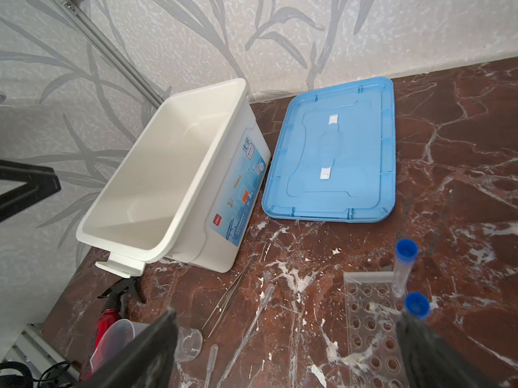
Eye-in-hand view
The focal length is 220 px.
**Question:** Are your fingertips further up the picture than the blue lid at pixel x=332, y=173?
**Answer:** no

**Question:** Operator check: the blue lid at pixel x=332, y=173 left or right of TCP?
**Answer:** right

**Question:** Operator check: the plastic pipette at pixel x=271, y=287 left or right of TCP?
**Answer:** left

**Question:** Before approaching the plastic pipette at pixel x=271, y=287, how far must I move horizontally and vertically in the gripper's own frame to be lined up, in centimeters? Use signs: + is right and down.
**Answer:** [-1.7, 20.5]

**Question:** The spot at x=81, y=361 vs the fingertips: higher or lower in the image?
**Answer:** lower

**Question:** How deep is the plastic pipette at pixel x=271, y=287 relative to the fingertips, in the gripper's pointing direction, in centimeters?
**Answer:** 19.9

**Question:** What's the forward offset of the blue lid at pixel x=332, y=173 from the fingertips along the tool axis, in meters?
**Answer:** 0.340

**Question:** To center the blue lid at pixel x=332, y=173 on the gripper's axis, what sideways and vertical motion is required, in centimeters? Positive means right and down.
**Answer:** [9.9, 7.0]

